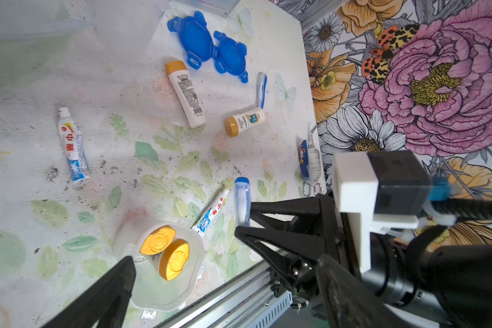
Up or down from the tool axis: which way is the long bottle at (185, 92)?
Up.
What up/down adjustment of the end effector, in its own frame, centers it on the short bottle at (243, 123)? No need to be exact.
Down 3 centimetres.
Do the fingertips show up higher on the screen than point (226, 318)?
Yes.
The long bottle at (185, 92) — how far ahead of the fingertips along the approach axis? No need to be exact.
31 centimetres.
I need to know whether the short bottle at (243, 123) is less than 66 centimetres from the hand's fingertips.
Yes.
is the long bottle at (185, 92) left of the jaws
Yes.
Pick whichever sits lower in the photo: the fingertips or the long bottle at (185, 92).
The fingertips.
